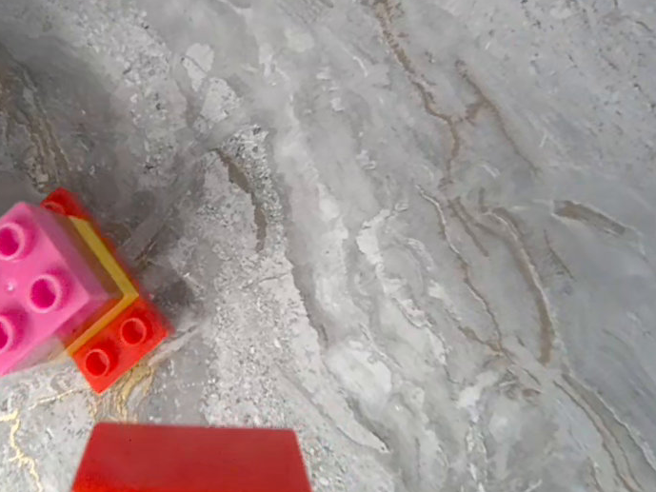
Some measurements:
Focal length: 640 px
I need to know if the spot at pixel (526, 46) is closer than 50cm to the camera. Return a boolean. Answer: True
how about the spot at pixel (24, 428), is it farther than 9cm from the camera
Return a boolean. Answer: True
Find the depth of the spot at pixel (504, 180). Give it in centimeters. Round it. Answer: 25cm.
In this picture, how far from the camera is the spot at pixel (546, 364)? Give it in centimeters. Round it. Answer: 24cm.
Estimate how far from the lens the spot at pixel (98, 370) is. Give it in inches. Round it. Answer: 8in.
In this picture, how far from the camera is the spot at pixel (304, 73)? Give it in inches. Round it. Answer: 10in.
